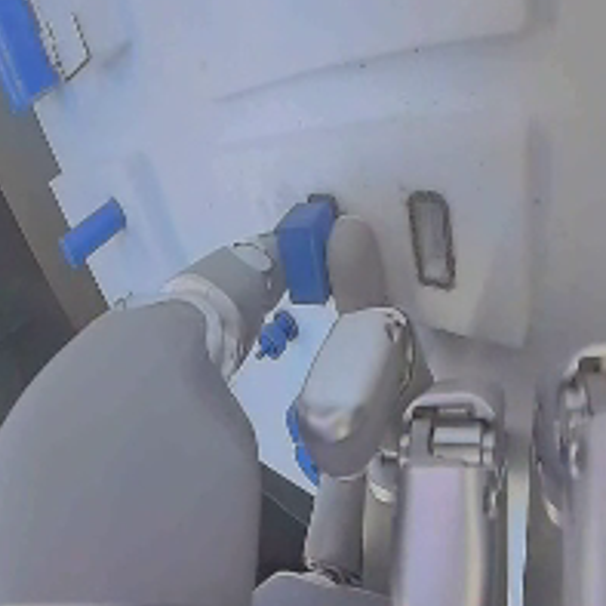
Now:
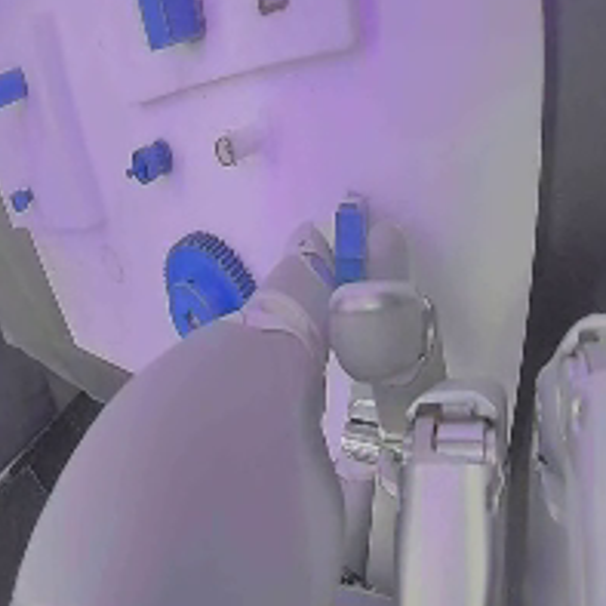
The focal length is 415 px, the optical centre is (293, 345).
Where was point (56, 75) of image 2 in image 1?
[160, 215]
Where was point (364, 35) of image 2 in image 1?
[534, 323]
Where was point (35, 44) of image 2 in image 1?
[132, 185]
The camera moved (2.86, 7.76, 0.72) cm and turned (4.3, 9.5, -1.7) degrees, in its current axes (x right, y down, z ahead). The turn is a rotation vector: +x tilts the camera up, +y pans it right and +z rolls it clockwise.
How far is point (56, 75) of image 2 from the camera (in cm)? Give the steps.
Same point in image 1: (160, 215)
Lens distortion: too large to triangulate
Depth by eye ≈ 19.1 cm
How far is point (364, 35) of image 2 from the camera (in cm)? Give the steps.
Same point in image 1: (534, 323)
Lens distortion: too large to triangulate
Depth by eye ≈ 10.8 cm
